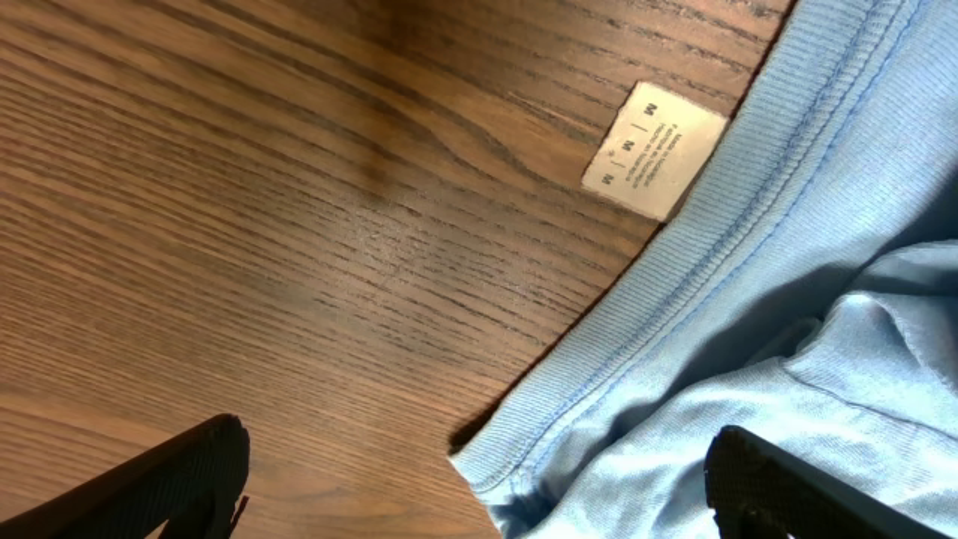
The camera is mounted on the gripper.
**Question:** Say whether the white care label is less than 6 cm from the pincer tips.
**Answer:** No.

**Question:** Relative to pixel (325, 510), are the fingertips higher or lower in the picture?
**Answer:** Higher.

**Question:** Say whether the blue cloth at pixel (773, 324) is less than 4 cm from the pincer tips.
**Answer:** No.

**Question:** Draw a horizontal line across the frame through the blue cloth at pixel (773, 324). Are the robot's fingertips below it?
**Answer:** Yes.

